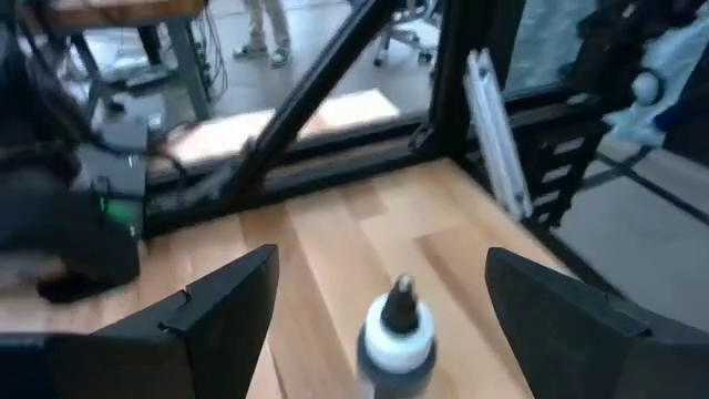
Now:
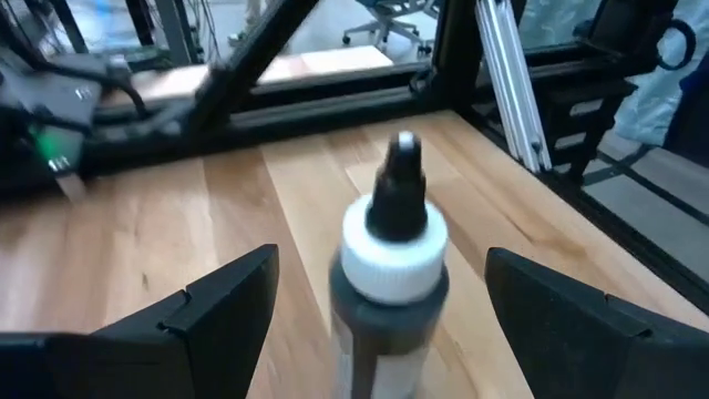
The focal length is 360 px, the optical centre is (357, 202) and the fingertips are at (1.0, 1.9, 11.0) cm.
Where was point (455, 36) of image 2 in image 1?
[448, 97]
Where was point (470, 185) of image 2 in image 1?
[462, 234]
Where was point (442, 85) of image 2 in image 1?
[438, 137]
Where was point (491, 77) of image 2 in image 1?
[477, 137]
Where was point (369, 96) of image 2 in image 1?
[376, 152]
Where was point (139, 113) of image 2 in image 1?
[183, 181]
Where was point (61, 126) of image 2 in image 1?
[124, 199]
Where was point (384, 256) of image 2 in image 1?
[391, 346]
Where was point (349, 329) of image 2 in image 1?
[371, 383]
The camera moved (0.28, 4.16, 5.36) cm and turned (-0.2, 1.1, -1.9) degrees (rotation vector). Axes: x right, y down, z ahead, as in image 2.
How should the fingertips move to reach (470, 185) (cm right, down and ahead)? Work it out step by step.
Match in image 1: (462, 234)
Lens distortion: small
Without the rotation = (462, 234) rotated by (0.2, -1.1, 1.9) degrees = (453, 236)
Disparity in y = 236 − 185 = 51 px
Pixels from centre = 236 − 202 = 34 px
Depth = (focal length × move down − pixels from centre × move ahead) / disparity = (360 × 4.16 − 34 × 5.36) / 51 = (1497.6 − 182.24) / 51 = 1315.36 / 51 = 25.8 cm
Right of the camera = (x − centre x) × depth / focal length = (470 − 357) × 25.8 / 360 = 8.1 cm
Down from the camera = (y − centre y) × depth / focal length = (185 − 202) × 25.8 / 360 = -1.2 cm
Offset = (right, down, depth) − fingertips = (8.1, -1.2, 25.8) − (1.0, 1.9, 11.0) = (7.1, -3.1, 14.8) cm
Between the fingers? no
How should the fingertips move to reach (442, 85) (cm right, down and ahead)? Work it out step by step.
Match in image 1: (438, 137)
Lens distortion: small
Without the rotation = (438, 137) rotated by (0.2, -1.1, 1.9) degrees = (433, 139)
Disparity in y = 139 − 85 = 54 px
Pixels from centre = 139 − 202 = -63 px
Depth = (focal length × move down − pixels from centre × move ahead) / disparity = (360 × 4.16 − (-63) × 5.36) / 54 = (1497.6 − (-337.68)) / 54 = 1835.28 / 54 = 34.0 cm
Right of the camera = (x − centre x) × depth / focal length = (442 − 357) × 34.0 / 360 = 8.0 cm
Down from the camera = (y − centre y) × depth / focal length = (85 − 202) × 34.0 / 360 = -11.1 cm
Offset = (right, down, depth) − fingertips = (8.0, -11.1, 34.0) − (1.0, 1.9, 11.0) = (7.0, -13.0, 23.0) cm
Between the fingers? no
